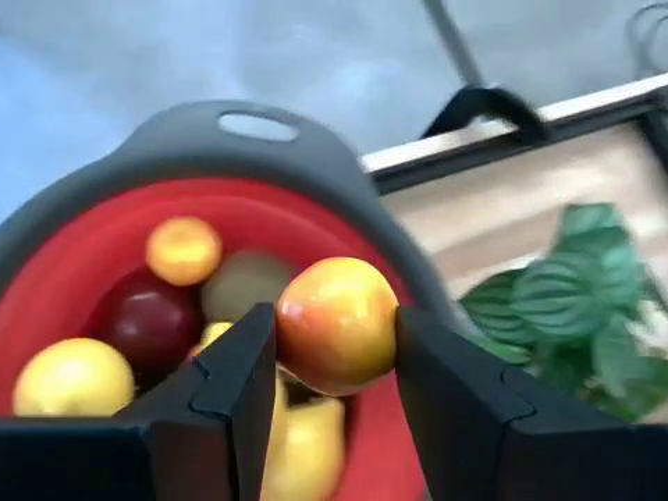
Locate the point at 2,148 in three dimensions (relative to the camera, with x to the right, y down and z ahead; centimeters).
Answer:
(-95.2, -29.5, 120.2)

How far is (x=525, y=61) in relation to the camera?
165.0 cm

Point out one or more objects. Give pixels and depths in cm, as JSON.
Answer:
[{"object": "dark red fruit", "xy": [152, 313], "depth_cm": 19.6}, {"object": "small round orange-and-yellow fruit", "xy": [337, 324], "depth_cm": 9.4}]

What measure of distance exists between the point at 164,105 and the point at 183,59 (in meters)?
0.176

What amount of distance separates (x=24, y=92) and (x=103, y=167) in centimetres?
143.9

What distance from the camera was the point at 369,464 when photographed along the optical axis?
0.200 m

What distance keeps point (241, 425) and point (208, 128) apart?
14.5cm

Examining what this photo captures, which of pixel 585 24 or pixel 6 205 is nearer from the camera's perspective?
pixel 6 205

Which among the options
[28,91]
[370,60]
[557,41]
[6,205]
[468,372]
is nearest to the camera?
[468,372]

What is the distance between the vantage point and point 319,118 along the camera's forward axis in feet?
4.687

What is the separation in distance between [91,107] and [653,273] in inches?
55.09

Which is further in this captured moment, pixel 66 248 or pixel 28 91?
pixel 28 91

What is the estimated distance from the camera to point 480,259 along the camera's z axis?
0.438 meters

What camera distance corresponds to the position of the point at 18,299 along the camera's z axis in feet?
0.549

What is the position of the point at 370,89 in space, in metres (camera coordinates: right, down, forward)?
(0.117, -0.527, 1.496)

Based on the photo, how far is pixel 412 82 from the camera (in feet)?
5.037

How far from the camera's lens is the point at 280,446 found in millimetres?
192

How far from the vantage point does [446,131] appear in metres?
0.496
